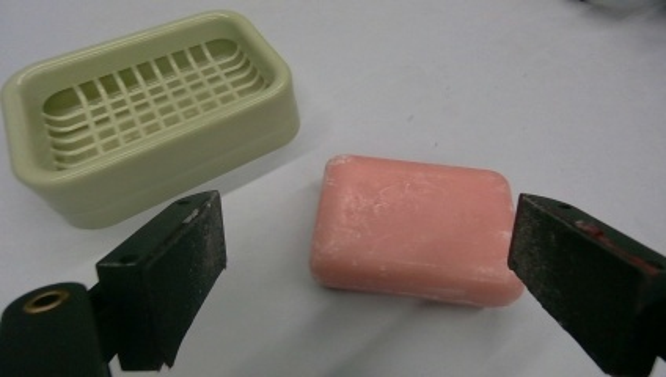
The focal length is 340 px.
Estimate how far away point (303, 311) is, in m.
0.135
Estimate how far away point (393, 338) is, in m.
0.130
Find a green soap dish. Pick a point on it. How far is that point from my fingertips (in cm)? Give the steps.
Where the fingertips would meet: pixel (362, 211), depth ~ 11.4 cm
Green soap dish: pixel (148, 110), depth ~ 17.0 cm
Ahead = object depth - fingertip depth = 17.0 - 11.4 = 5.6 cm
Right of the fingertips ~ -10.2 cm
Down from the fingertips ~ -4.7 cm
Straight-line distance = sqrt(ahead**2 + right**2 + down**2) = sqrt(5.6**2 + (-10.2)**2 + (-4.7)**2) = 12.5 cm
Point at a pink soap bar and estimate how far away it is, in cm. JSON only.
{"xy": [412, 231], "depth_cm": 12.4}
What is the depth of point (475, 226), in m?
0.125
